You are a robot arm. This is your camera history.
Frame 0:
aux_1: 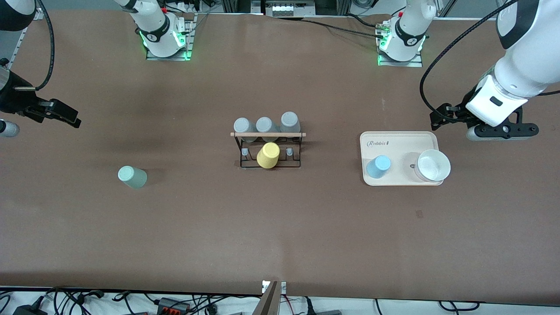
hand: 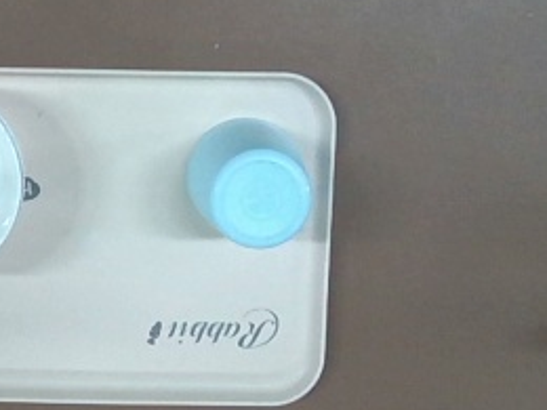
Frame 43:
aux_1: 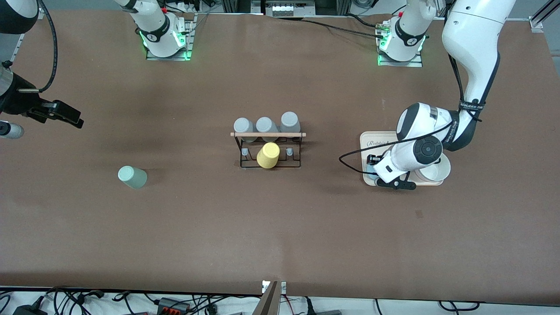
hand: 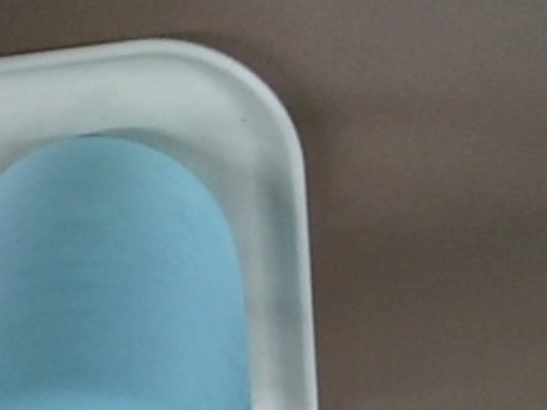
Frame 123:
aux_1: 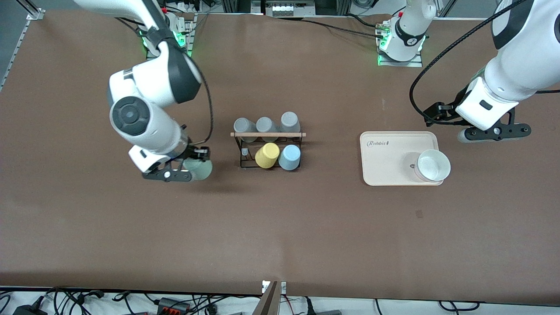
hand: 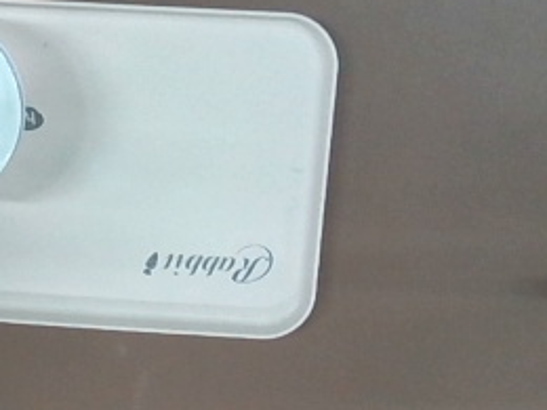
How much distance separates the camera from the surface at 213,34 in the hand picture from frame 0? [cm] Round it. Maybe 51 centimetres.
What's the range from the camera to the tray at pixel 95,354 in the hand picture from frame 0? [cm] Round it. It's 54 centimetres away.
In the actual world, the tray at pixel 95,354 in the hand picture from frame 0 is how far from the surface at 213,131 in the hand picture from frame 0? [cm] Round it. Roughly 17 centimetres.
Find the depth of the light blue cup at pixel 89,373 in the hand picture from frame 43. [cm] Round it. Roughly 12 centimetres from the viewpoint.
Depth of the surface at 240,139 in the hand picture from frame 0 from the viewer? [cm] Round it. 48 centimetres.
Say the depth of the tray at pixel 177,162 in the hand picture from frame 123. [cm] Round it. It's roughly 54 centimetres from the lens.
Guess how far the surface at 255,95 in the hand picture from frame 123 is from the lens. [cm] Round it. About 53 centimetres from the camera.
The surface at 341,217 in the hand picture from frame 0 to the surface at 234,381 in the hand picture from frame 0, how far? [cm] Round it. I get 13 centimetres.
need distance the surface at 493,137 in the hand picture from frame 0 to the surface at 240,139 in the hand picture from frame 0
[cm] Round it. They're about 18 centimetres apart.
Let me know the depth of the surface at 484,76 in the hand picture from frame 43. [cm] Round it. It's about 20 centimetres away.
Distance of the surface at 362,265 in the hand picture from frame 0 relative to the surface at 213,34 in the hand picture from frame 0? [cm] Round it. Roughly 18 centimetres.
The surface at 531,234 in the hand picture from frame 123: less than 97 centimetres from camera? yes
